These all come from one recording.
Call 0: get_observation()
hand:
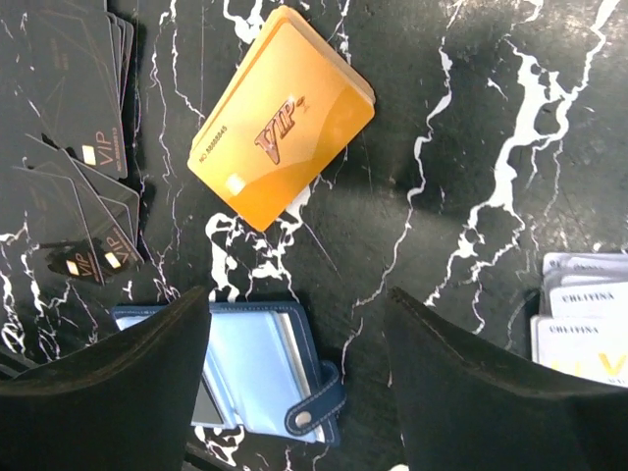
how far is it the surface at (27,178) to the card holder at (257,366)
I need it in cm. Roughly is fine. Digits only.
20

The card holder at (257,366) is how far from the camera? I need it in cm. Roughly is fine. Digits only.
26

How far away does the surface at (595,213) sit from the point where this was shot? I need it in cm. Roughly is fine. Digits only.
18

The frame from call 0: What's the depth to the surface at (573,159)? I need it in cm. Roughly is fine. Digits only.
18

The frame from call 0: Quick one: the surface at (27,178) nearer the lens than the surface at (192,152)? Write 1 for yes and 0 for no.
0

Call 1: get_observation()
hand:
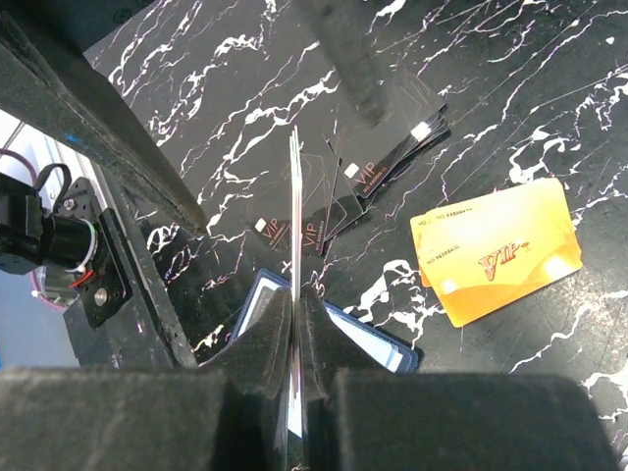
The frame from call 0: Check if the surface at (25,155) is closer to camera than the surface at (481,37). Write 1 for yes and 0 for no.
0

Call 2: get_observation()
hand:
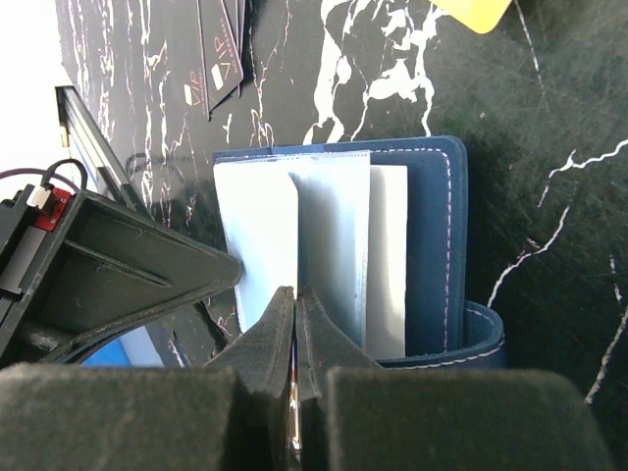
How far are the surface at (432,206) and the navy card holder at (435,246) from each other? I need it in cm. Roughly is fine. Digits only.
1

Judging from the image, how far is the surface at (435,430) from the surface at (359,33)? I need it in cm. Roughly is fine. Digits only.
13

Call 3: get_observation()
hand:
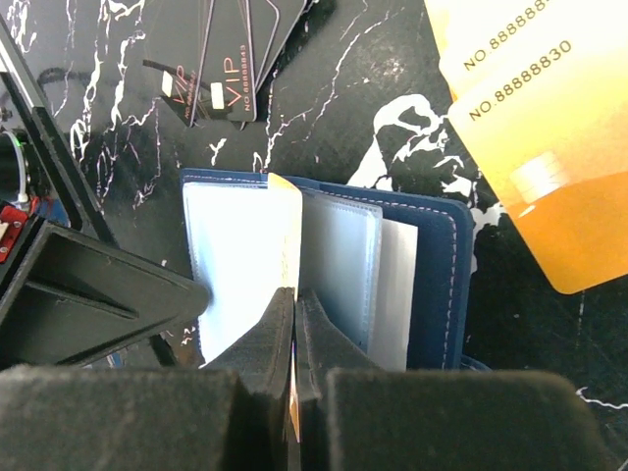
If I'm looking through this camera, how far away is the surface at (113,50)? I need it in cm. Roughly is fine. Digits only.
25

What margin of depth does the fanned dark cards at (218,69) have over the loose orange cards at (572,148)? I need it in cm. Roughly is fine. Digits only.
9

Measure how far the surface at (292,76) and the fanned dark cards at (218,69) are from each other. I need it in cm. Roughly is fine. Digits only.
4

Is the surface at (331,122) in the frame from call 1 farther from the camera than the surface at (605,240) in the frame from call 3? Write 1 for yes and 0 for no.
1

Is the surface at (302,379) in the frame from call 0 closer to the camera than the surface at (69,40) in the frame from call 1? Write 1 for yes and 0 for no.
0

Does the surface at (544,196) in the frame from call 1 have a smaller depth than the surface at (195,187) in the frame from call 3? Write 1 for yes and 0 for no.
0

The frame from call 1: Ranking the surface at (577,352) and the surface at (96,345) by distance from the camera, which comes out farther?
surface at (96,345)

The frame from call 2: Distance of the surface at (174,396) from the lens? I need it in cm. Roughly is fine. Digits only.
3

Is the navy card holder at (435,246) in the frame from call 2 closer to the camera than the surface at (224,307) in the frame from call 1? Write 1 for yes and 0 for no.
1

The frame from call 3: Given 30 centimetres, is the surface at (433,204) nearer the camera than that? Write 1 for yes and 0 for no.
1

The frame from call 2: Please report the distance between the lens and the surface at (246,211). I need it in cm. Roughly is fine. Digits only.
18

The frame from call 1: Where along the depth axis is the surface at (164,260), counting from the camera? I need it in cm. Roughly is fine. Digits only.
45

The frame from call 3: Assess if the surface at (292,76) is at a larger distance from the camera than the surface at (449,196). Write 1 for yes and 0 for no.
1

